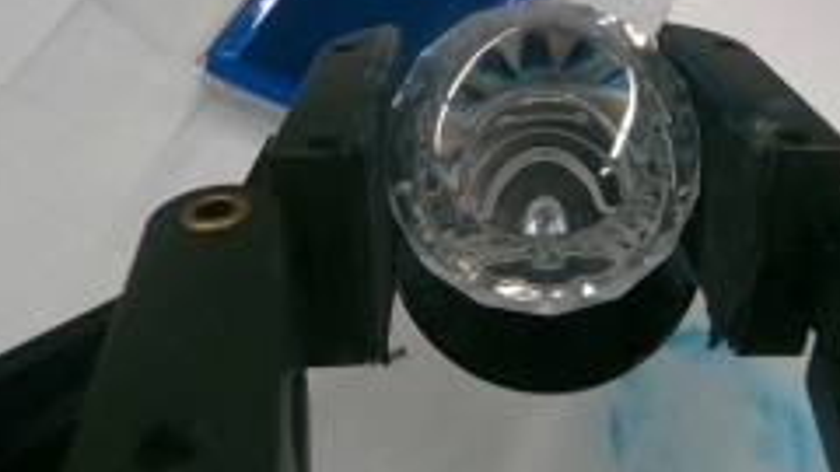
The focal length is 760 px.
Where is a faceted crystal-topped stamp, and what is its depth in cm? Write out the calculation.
Position in the image: (544, 155)
Endpoints: (542, 5), (542, 316)
Size in pixels = 316 - 5 = 311 px
True size ≈ 4.0 cm
Depth = focal length * true size / size in pixels = 760 * 4.0 / 311 = 9.8 cm
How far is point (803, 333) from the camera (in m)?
0.087
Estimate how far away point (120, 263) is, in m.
0.224
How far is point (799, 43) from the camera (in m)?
0.229
